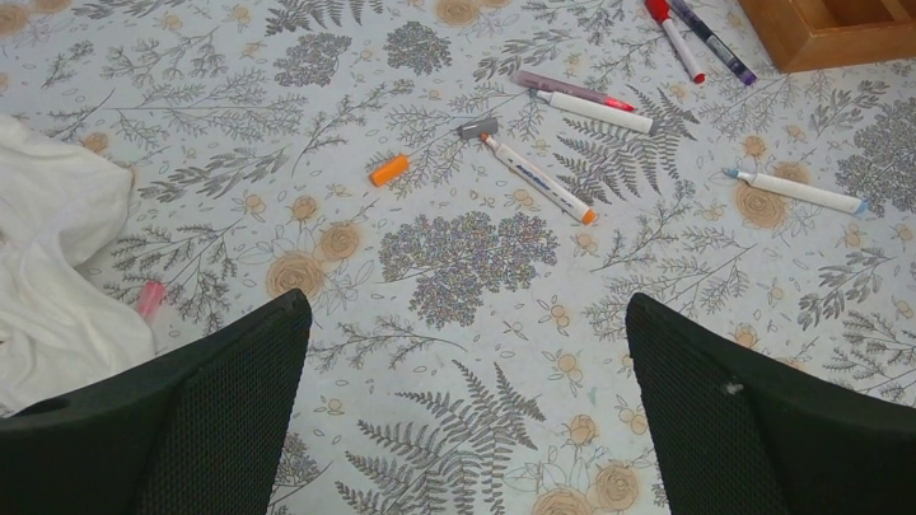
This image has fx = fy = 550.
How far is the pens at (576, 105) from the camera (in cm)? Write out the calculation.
True size ≈ 9.9 cm
Opposite edges: (537, 94), (651, 127)
Size in the image = √((651 - 537)² + (127 - 94)²) = 119 px
Depth = focal length · true size / size in the image = 550 · 9.9 / 119 = 45.8 cm
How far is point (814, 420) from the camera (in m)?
0.069
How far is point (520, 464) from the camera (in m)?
0.344
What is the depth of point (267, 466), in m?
0.120
